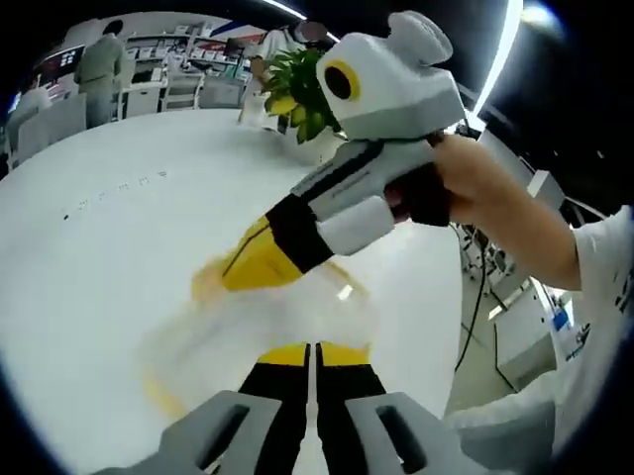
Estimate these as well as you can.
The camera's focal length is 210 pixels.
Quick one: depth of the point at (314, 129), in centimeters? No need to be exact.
The depth is 44 centimeters.
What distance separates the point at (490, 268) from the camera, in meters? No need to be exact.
Roughly 2.14 meters.
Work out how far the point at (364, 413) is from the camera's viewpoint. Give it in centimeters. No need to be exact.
About 5 centimeters.
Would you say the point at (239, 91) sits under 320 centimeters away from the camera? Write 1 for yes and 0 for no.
1
